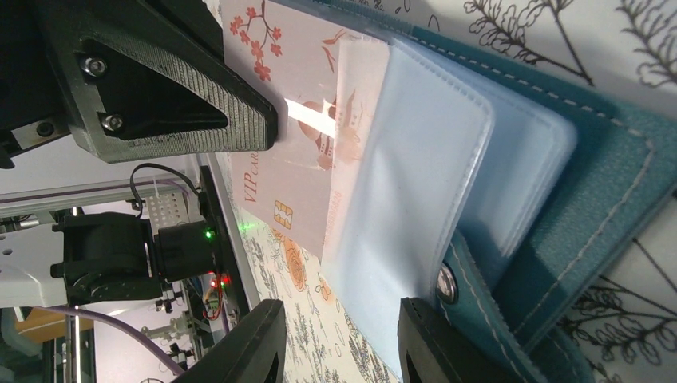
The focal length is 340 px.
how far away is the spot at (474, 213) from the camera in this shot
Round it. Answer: about 7 centimeters
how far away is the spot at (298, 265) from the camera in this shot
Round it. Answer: about 20 centimeters
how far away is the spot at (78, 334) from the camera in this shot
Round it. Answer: about 310 centimeters
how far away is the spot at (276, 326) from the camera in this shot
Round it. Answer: about 8 centimeters
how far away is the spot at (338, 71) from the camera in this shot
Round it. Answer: about 9 centimeters
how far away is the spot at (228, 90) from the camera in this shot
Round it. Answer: about 11 centimeters
